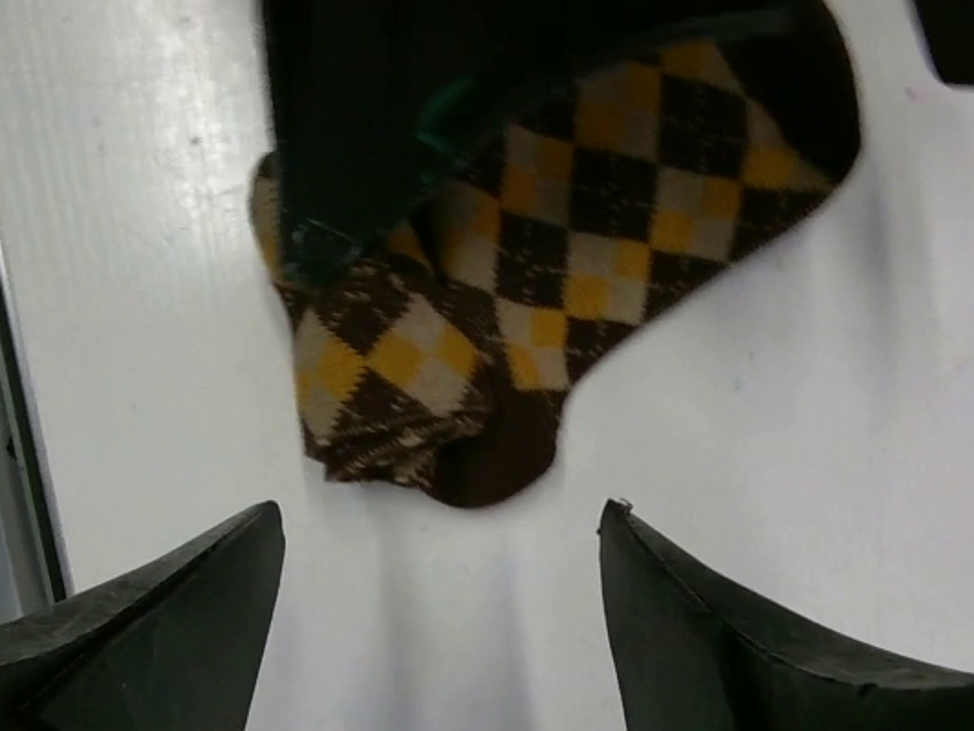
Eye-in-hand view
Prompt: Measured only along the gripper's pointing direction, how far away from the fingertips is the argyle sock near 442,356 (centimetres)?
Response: About 5.4 cm.

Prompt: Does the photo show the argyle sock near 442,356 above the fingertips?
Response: Yes.

